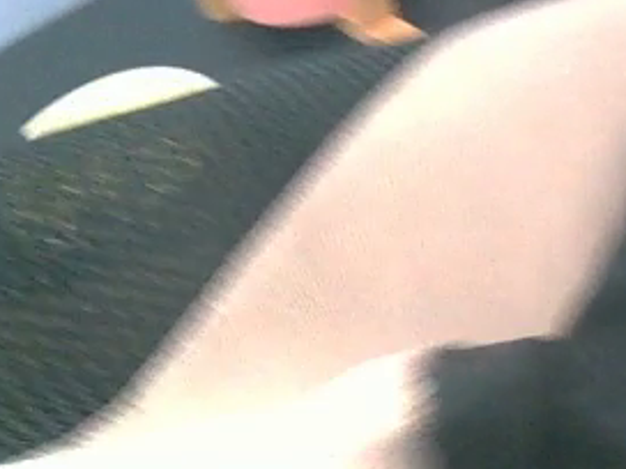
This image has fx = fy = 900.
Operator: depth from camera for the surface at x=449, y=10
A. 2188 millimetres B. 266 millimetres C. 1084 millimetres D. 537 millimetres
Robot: D. 537 millimetres
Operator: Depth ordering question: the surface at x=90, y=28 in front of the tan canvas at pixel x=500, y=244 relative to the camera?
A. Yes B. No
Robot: B. No
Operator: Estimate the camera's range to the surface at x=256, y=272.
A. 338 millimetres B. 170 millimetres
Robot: B. 170 millimetres
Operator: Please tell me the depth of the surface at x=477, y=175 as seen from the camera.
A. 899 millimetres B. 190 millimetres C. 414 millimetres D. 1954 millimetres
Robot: B. 190 millimetres
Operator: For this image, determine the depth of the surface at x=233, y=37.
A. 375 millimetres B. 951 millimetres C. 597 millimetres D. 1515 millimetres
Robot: C. 597 millimetres
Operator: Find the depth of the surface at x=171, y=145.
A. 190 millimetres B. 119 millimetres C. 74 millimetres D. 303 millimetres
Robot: A. 190 millimetres
